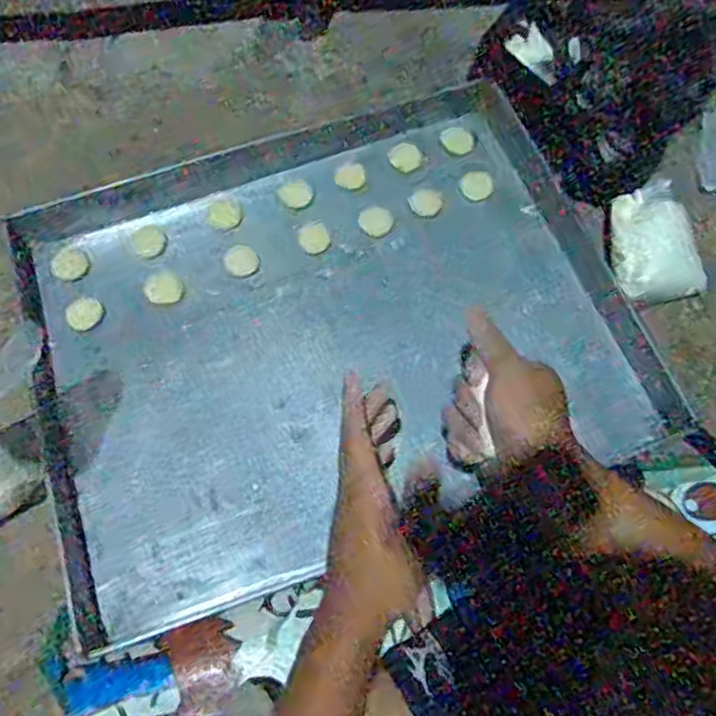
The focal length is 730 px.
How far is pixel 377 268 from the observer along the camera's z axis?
28.30 inches

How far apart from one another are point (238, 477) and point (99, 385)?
15.9cm

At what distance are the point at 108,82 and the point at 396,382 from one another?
0.53 meters

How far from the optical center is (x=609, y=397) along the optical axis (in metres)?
0.67

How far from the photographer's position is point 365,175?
75.3cm

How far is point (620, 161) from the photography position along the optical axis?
28.24 inches

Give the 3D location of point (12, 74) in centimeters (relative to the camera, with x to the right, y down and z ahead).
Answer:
(-40.6, -33.4, 84.7)

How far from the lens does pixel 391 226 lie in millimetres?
733

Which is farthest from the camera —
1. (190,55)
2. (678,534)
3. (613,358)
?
(190,55)

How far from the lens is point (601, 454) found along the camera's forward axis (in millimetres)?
657

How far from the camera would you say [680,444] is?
0.64 metres

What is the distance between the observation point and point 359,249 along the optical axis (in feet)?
2.38

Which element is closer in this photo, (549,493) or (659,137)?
(549,493)

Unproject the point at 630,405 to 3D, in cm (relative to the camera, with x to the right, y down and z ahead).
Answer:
(24.7, 4.3, 65.9)

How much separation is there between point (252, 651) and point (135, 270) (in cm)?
37.3

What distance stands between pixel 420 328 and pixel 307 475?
177 millimetres

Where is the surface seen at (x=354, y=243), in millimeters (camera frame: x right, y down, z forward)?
(-4, -114, 725)

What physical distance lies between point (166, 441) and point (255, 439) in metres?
0.08

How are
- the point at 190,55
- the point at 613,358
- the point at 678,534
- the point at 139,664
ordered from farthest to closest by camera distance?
1. the point at 190,55
2. the point at 613,358
3. the point at 139,664
4. the point at 678,534

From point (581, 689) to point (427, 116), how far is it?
22.16 inches

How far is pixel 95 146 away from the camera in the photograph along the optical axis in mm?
853

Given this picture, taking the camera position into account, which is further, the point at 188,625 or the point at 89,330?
the point at 89,330

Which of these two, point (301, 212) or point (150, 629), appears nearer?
point (150, 629)
